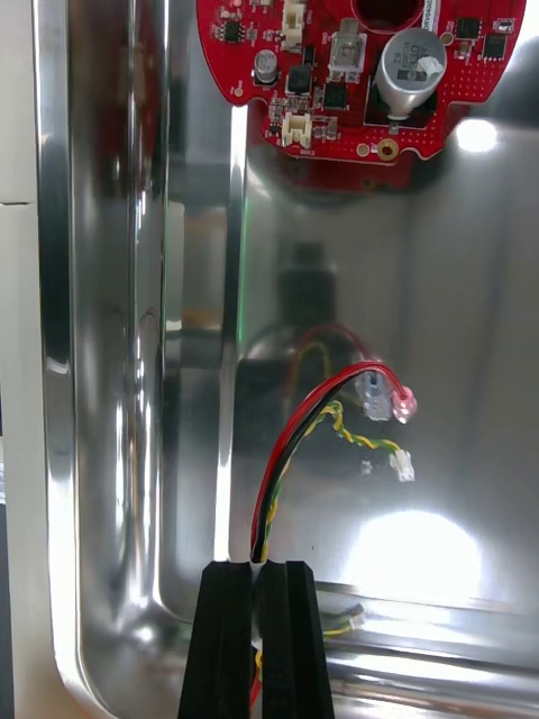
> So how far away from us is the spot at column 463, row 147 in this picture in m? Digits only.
0.142
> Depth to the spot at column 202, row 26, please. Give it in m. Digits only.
0.129
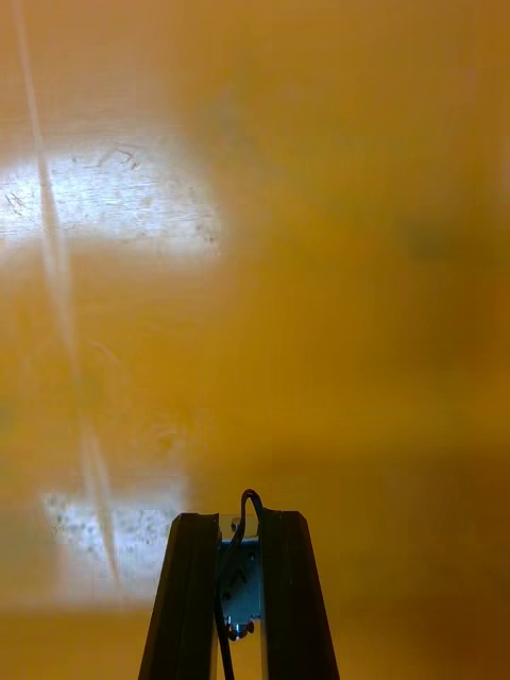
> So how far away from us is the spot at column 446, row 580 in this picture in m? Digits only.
0.136
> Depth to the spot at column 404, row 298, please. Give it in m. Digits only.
0.113
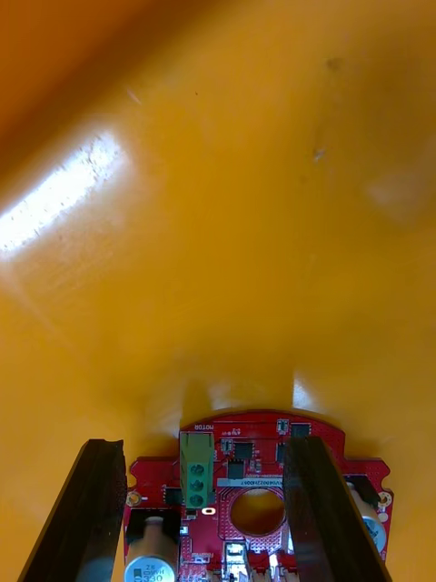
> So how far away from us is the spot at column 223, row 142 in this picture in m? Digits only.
0.089
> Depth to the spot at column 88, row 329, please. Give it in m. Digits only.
0.105
